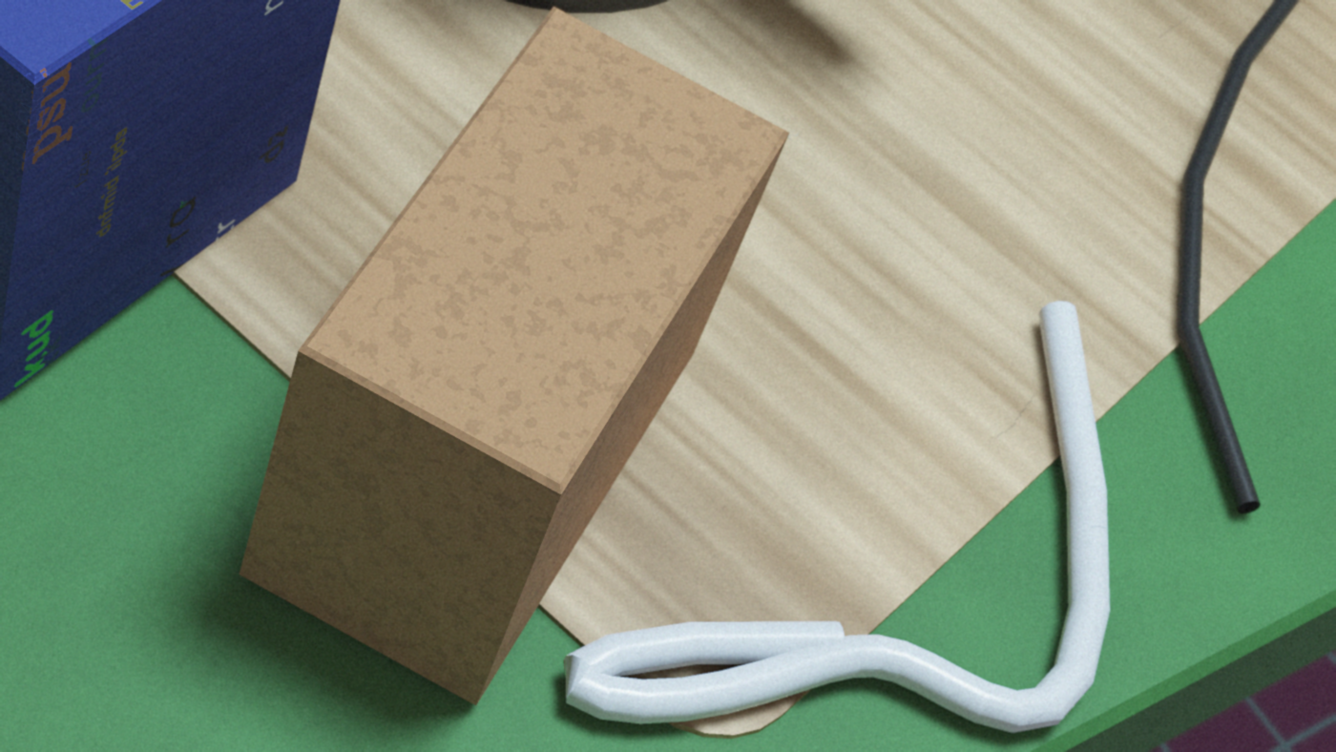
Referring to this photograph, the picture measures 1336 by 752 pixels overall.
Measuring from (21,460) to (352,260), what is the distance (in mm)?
65

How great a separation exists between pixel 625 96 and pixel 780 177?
8.1 cm

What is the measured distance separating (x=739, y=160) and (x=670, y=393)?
57 mm

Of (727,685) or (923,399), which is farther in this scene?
(923,399)

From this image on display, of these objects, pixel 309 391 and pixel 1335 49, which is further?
pixel 1335 49

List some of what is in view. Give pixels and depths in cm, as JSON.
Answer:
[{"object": "box", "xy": [505, 352], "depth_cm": 40.2}]

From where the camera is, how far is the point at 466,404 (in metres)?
0.396

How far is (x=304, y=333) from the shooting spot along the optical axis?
18.40 inches

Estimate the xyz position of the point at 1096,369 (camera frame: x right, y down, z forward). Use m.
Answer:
(0.071, -0.001, 0.504)

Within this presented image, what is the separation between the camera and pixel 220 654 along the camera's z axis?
17.00 inches

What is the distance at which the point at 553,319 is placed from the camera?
0.408 metres

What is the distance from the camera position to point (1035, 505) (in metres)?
0.485

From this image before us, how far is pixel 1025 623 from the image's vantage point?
471mm

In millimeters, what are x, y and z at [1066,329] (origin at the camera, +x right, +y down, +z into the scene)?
(66, -8, 499)

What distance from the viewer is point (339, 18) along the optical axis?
50.7 centimetres

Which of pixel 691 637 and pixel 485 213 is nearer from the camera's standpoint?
pixel 485 213

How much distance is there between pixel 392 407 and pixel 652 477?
81mm

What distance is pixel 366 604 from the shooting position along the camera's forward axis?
0.429 metres
